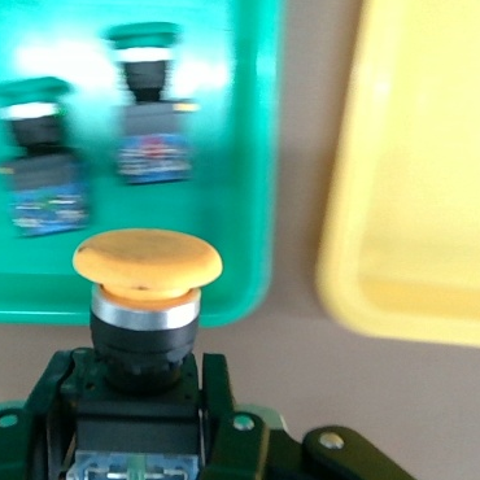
Before the grasp: does the yellow-orange-capped button fit within a 2 cm grip aperture? Return JSON.
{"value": false}

What's the camera depth reading for the yellow-orange-capped button? Use centimetres. Return JSON.
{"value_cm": 13.1}

